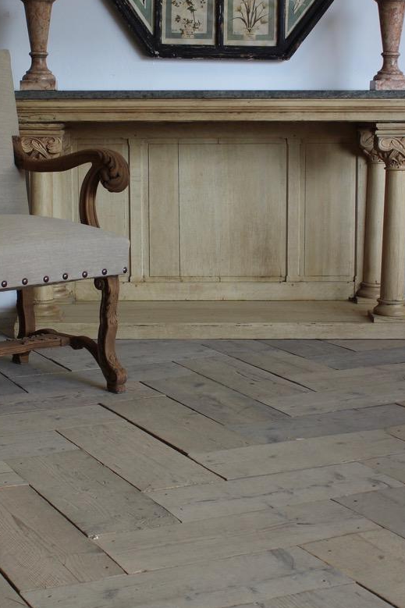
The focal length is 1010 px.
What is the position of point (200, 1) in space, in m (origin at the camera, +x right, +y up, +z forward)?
(-0.01, 1.15, 3.79)

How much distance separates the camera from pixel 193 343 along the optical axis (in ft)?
11.6

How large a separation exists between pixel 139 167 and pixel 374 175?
0.91m

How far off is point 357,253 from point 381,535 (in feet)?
7.11

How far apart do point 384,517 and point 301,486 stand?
0.22 meters

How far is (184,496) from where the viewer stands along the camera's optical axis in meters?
2.13

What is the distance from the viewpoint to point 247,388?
2.95 meters

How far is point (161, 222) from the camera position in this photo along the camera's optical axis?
3.94 meters

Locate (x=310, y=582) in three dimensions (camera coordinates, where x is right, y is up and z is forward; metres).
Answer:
(0.18, -0.48, 1.76)

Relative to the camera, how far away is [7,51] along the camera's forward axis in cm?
320

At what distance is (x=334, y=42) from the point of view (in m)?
3.89

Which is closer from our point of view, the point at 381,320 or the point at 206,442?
the point at 206,442

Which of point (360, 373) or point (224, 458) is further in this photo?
point (360, 373)

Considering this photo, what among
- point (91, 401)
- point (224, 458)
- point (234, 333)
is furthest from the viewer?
point (234, 333)

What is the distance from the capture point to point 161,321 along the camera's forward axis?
11.8ft

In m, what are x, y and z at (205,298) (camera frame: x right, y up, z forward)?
(0.01, 0.02, 3.97)

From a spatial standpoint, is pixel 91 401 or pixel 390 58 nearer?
pixel 91 401

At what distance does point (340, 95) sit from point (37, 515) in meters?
1.99

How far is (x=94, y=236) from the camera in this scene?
2.82 m

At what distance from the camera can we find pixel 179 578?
1768mm

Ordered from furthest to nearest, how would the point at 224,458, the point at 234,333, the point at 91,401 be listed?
1. the point at 234,333
2. the point at 91,401
3. the point at 224,458

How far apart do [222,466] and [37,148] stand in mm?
1604

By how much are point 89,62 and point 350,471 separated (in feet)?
7.07
